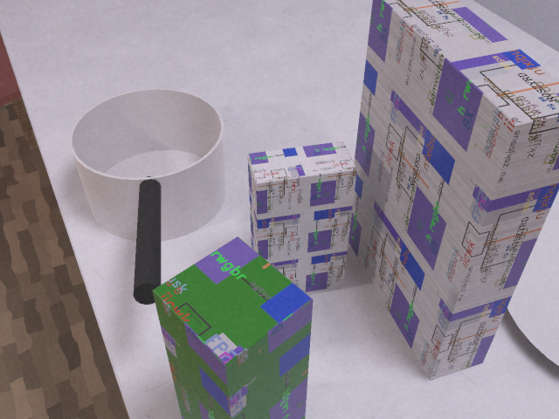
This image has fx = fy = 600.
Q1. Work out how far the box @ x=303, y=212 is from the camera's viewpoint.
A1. 534 mm

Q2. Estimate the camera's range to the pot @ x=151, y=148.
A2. 782 mm

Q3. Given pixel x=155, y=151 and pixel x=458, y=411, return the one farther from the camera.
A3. pixel x=155, y=151

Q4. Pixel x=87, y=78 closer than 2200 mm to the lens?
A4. yes

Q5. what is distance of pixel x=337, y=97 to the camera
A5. 885 mm

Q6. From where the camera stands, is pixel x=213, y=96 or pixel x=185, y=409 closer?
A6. pixel x=185, y=409

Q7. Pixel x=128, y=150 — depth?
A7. 768 mm

